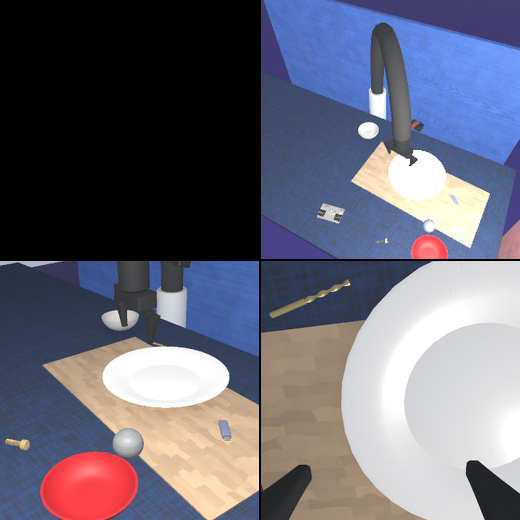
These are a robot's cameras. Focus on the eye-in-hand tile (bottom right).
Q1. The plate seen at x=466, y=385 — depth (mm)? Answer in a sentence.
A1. Relative to the camera, the plate seen at x=466, y=385 sits at a depth of 186 mm.

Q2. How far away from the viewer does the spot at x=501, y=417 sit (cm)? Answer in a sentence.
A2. In this image, the depth of the spot at x=501, y=417 is roughly 19.2 cm.

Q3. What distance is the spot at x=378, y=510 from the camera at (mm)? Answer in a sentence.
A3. From where the picture was taken, the spot at x=378, y=510 is about 230 mm away.

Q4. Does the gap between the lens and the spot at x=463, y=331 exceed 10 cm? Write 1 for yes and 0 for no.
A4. 1

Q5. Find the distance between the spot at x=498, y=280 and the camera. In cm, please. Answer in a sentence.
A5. The spot at x=498, y=280 lies at roughly 15.5 cm from the camera.

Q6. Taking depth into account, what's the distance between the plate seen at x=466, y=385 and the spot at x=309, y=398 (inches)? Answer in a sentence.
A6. The vector from the plate seen at x=466, y=385 to the spot at x=309, y=398 has a length of 5.3 in.

